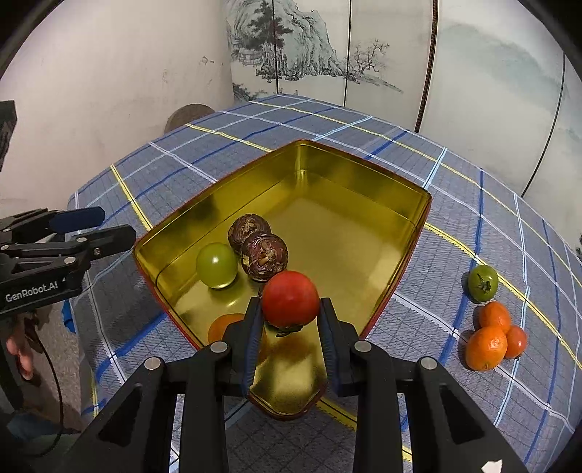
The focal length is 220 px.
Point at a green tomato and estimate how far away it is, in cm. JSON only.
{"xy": [217, 265], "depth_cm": 16.4}
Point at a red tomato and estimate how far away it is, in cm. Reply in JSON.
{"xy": [290, 299], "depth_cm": 10.3}
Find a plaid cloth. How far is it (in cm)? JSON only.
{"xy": [134, 329], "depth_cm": 15.7}
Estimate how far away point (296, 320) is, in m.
0.104
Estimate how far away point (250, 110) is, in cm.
50.8
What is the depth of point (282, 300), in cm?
10.4
